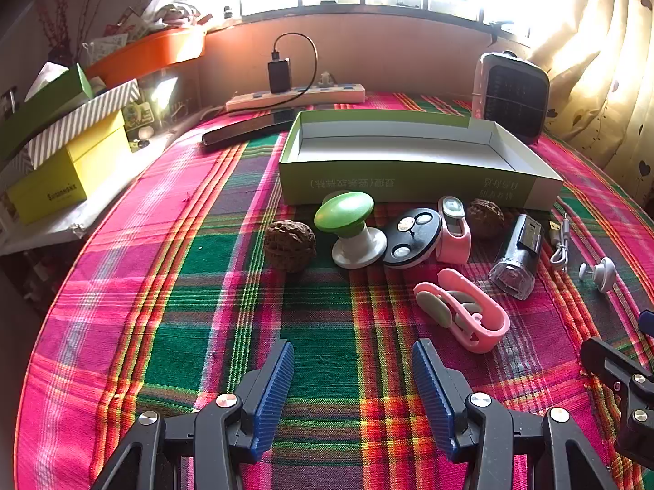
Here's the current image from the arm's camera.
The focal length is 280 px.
If a level laser beam moves downward across the image from its top, which of the pink clip or the pink gadget does it cross first?

the pink gadget

To grab the black disc from the side while staying clear of the charger, approach from its left or right side, camera's view?

right

To set a cup at the far right of the pair in the image, next to which object should it go, the charger or the pink gadget?

the pink gadget

Listing them left to right as the camera sees them, which should I name first, the pink clip or the green-topped knob?

the green-topped knob

If this image were split down the middle into two tiles, which tile would hold the pink clip, right or left?

right

Scanning the image like a line of Arabic text, which would you come to first, the walnut or the pink gadget?

the pink gadget

